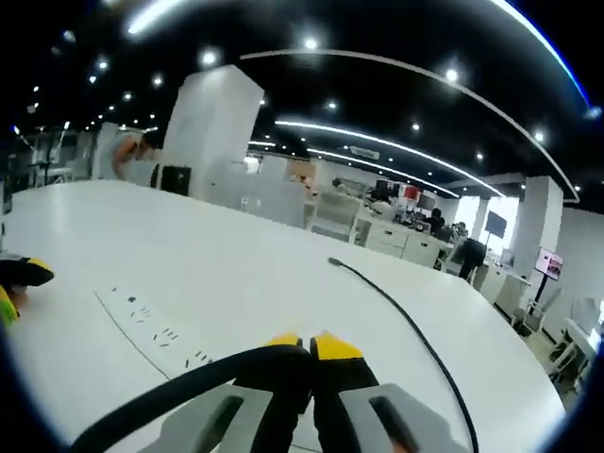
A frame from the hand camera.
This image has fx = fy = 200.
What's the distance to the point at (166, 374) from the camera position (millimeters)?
104 mm
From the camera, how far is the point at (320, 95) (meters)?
3.162 m
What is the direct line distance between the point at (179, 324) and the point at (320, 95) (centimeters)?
418.6 cm
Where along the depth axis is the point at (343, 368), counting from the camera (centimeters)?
7.9 cm
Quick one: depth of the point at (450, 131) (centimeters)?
263.5 cm
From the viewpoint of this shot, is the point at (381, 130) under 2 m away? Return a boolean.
false
